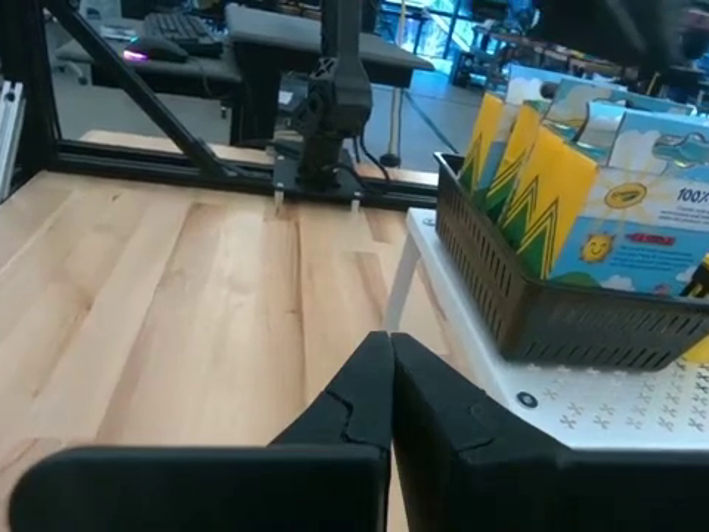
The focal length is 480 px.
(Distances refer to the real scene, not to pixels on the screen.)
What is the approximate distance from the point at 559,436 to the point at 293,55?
1002 millimetres

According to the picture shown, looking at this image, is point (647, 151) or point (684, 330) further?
point (684, 330)

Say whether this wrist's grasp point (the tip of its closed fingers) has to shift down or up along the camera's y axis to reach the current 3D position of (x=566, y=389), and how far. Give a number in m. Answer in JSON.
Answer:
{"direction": "down", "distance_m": 0.036}

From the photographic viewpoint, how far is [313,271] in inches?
20.78

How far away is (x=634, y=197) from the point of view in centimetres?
18.1

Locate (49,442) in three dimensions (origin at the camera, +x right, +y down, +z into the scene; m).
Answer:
(-0.192, 0.111, 0.298)

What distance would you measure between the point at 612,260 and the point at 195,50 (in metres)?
1.123

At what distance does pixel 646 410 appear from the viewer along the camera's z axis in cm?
21.5

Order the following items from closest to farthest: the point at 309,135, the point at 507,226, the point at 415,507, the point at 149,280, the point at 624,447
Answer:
the point at 415,507 < the point at 624,447 < the point at 507,226 < the point at 149,280 < the point at 309,135

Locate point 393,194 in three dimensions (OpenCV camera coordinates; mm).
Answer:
(58, -106, 718)

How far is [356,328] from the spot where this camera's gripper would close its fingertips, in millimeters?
347

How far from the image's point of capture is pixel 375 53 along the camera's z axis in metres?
1.090

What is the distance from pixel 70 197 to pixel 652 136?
1.971 feet

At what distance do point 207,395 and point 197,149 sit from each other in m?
0.388

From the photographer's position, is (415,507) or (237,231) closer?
(415,507)

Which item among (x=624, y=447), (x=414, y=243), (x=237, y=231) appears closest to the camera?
(x=624, y=447)

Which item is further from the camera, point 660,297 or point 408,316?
point 408,316

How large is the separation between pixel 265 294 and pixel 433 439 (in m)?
0.417

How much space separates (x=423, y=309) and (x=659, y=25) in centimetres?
30.6

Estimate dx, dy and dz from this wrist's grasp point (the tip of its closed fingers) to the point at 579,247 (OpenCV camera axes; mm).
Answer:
(78, -27, 79)

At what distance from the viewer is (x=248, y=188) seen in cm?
66.6

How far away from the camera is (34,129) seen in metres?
0.592

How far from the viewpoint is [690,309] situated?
20.2cm

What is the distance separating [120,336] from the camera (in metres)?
0.388

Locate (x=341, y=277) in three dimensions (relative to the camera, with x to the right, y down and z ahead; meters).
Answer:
(-0.014, 0.012, 0.526)

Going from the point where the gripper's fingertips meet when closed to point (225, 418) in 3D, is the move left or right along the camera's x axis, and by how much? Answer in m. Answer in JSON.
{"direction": "left", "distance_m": 0.101}

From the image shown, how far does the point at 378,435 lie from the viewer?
63 millimetres
